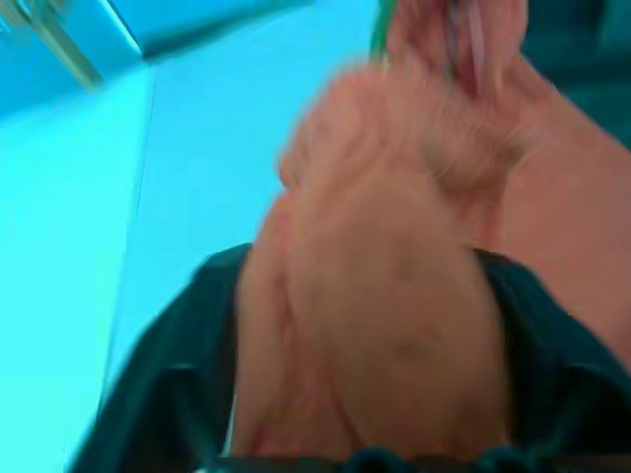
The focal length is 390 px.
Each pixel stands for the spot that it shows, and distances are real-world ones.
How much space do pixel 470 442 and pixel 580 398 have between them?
0.063 feet

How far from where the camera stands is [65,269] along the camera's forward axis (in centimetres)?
41.5

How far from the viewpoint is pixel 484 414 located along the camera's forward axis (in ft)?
0.214

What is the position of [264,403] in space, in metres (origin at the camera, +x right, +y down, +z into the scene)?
(-0.009, 0.030, 0.069)

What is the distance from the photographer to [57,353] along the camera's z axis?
13.64 inches

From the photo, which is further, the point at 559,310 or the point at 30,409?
the point at 30,409

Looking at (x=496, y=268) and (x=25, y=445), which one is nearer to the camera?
(x=496, y=268)

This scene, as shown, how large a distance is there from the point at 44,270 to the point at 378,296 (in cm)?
47.1

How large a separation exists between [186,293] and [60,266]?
0.433 meters

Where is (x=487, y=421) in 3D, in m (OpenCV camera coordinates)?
(0.029, 0.032, 0.065)

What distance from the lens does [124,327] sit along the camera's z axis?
13.46 inches

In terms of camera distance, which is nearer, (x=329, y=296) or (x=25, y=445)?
(x=329, y=296)

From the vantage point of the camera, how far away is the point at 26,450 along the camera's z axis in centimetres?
29.6

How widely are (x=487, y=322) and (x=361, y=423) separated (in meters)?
0.028

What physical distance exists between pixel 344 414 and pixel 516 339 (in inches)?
1.28

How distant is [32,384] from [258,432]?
0.366 metres

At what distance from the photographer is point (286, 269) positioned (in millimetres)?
74

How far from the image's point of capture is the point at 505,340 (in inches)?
2.74

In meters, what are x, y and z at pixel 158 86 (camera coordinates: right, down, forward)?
(-0.260, -0.248, 0.648)

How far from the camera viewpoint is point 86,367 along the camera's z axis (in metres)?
0.328

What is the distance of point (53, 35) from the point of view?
0.684 metres
